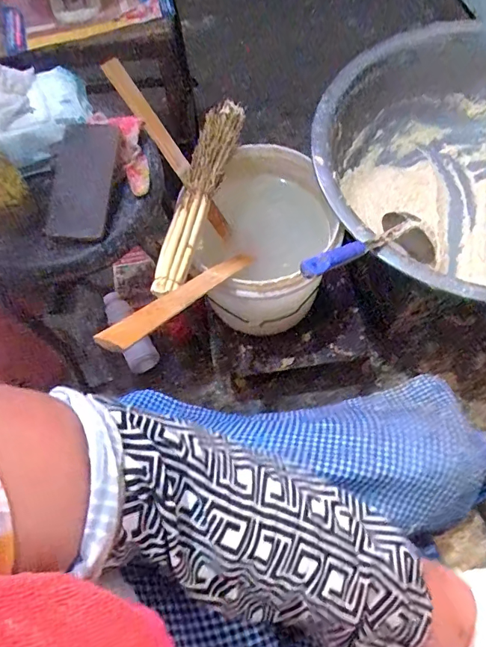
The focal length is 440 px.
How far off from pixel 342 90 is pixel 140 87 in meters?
0.448

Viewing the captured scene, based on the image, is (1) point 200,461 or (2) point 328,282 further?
(2) point 328,282

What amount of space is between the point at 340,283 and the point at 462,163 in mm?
323

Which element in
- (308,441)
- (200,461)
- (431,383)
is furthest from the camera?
(431,383)

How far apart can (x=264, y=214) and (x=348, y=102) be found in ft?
0.777

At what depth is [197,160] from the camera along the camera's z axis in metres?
0.625

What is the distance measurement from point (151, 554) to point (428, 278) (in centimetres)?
48.9

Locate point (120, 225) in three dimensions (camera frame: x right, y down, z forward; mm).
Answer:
(-155, -124, 553)

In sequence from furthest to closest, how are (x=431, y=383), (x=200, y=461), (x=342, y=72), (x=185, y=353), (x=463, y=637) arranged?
(x=185, y=353) → (x=342, y=72) → (x=431, y=383) → (x=463, y=637) → (x=200, y=461)

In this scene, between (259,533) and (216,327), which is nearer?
(259,533)

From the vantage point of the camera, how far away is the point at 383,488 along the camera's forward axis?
1.279 feet

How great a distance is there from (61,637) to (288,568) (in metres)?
0.146

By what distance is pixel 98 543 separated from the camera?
0.195 metres

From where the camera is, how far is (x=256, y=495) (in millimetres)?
260

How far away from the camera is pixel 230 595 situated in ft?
0.845

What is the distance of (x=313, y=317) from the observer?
2.678ft

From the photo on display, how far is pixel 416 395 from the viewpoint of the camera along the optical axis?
48.7 cm

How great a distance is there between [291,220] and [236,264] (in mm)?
215

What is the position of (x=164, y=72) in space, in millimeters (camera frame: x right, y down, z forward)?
(-165, -529, 924)

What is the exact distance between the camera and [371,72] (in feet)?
2.502

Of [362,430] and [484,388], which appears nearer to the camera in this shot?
[362,430]

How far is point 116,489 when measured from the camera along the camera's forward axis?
202 millimetres

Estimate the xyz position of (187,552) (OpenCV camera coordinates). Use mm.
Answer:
(-32, 132, 252)
